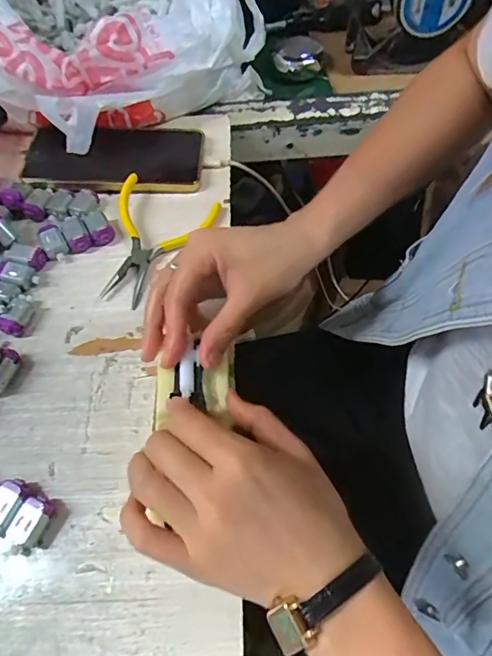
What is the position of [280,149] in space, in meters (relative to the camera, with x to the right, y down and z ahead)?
(0.038, -0.199, 0.523)

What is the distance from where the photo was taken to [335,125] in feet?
1.659

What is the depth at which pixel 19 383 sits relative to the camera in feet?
1.101

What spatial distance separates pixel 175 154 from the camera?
496 millimetres

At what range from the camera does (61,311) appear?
1.204 ft

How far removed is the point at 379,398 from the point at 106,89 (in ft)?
1.243

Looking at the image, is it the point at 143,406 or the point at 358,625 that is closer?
the point at 358,625

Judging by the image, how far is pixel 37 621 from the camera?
26.2 cm

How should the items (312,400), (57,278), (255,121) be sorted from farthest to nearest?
(255,121), (312,400), (57,278)

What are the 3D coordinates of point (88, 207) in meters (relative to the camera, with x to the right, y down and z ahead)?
(-0.138, -0.105, 0.408)

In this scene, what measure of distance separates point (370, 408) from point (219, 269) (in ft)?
0.702

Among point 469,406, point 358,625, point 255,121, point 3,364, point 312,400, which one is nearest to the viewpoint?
point 358,625

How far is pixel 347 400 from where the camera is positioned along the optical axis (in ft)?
1.420

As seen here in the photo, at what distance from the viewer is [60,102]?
16.10 inches

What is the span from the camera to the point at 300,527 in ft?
0.740

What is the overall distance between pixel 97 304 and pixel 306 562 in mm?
247

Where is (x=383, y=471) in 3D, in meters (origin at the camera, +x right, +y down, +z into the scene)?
(0.127, 0.133, 0.434)

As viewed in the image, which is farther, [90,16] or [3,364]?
[90,16]

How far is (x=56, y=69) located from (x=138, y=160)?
112mm

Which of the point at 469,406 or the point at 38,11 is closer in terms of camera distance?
the point at 469,406

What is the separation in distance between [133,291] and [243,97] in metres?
0.295

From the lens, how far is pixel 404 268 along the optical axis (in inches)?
13.73

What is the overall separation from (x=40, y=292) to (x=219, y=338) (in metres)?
0.169
